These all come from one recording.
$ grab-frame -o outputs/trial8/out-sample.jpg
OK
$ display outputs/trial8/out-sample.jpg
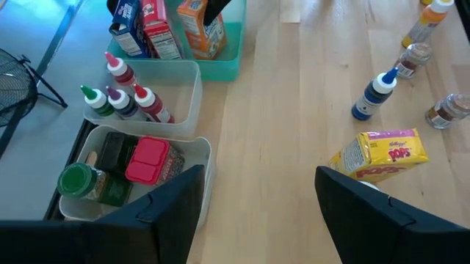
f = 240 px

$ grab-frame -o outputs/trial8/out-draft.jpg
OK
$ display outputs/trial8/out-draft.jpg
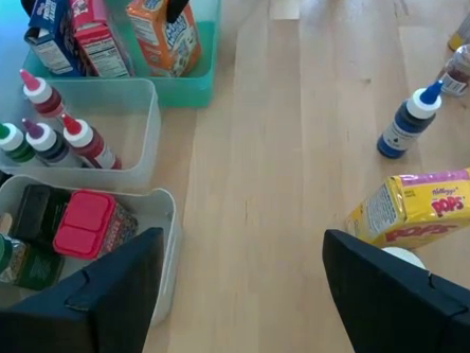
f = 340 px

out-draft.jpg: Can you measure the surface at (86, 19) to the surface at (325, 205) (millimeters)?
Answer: 347 mm.
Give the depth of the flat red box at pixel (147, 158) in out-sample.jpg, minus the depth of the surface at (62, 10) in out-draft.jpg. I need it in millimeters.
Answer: -60 mm.
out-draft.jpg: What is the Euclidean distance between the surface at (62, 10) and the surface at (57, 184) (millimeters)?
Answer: 205 mm.
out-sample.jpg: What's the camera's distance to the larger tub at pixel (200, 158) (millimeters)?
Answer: 407 mm.
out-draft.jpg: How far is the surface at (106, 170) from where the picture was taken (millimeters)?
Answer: 364 mm.
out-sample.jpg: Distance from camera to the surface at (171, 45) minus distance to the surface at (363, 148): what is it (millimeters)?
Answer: 148 mm.
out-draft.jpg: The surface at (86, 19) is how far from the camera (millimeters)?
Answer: 377 mm.
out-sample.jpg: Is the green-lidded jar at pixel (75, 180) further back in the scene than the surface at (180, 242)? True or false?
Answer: True.
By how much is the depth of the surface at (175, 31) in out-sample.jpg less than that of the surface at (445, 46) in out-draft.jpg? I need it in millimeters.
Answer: 72 mm.
